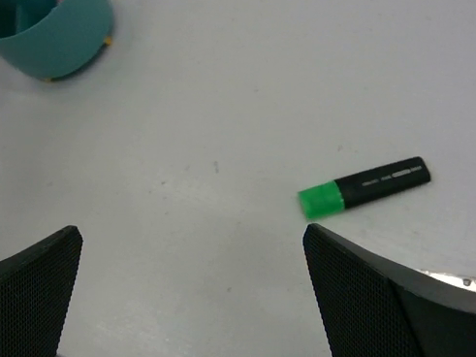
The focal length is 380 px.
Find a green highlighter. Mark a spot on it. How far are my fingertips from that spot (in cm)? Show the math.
Where the fingertips would meet: pixel (192, 227), depth ≈ 14.9 cm
Green highlighter: pixel (341, 194), depth ≈ 31.3 cm
Forward = object depth − fingertip depth = 31.3 − 14.9 = 16.4 cm
Right of the fingertips ≈ 12.1 cm
Down from the fingertips ≈ -0.7 cm
Total distance = √(forward² + right² + down²) = √(16.4² + 12.1² + (-0.7)²) = 20.4 cm
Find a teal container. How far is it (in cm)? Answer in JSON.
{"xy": [47, 39], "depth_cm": 39.0}
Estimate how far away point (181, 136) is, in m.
0.393
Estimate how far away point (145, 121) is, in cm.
41.1
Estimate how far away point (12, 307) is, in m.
0.094
